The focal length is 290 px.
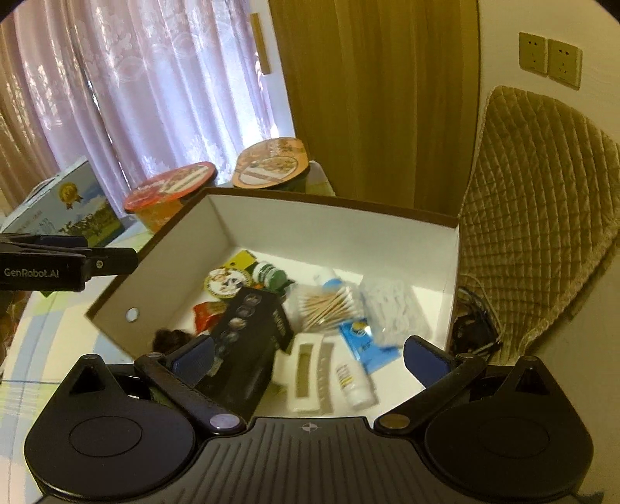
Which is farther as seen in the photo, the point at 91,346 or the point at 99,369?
the point at 91,346

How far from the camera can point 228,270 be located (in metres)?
0.41

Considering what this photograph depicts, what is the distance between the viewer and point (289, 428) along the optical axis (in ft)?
0.18

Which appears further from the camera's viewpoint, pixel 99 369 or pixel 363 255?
pixel 363 255

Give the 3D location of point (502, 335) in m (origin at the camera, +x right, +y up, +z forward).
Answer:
(0.465, -0.164, 0.574)

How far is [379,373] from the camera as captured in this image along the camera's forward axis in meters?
0.28

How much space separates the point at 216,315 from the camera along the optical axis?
13.19 inches

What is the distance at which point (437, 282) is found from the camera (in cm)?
32.5

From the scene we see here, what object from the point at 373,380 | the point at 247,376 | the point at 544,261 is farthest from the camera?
the point at 544,261

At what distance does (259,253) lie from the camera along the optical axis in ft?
1.46

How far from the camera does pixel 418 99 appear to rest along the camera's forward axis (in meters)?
0.57

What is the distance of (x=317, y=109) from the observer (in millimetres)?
558

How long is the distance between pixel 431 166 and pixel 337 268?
520 mm

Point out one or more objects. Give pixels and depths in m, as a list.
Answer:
- green Mentholatum pack (248,277): 0.400 m
- black carton (252,333): 0.252 m
- printed carton (66,206): 0.442 m
- white tube (355,382): 0.258 m

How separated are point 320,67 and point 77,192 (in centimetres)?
57.4

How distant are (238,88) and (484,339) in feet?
4.41

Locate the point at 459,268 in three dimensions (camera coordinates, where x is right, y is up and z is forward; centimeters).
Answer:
(12.9, 0.0, 22.7)

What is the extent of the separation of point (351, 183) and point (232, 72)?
876 mm
